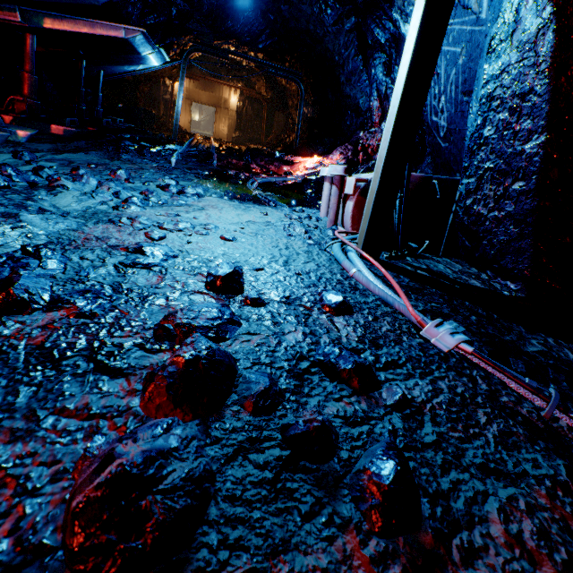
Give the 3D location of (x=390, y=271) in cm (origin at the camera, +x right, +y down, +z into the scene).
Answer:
(88, -12, 242)

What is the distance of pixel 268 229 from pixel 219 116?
80.1 ft

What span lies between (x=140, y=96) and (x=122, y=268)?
20.1 meters

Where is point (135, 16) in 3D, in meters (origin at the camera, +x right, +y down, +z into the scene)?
(-3.00, -5.36, 5.69)

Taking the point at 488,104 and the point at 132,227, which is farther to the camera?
the point at 488,104

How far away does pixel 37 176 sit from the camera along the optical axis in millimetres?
2775

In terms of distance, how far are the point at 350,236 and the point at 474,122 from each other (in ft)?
4.29

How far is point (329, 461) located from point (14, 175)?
3437mm

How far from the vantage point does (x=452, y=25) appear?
3105mm

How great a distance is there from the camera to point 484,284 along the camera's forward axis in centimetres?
264

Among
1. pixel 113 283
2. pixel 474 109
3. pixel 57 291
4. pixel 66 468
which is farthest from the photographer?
pixel 474 109

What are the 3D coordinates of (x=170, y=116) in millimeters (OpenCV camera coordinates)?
(-7986, -11686, 19734)

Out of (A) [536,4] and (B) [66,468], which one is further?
(A) [536,4]

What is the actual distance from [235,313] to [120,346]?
506mm

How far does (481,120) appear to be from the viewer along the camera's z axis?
225 cm

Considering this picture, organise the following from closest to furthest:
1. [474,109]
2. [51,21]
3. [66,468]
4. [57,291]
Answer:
[66,468]
[57,291]
[474,109]
[51,21]

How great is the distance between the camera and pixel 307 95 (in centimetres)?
1355

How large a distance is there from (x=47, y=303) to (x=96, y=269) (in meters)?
0.37

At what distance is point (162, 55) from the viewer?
814 centimetres

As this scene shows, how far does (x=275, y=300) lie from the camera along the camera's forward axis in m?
1.59

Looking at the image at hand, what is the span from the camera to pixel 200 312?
124cm

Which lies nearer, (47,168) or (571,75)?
(571,75)

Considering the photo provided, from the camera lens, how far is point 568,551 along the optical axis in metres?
0.74
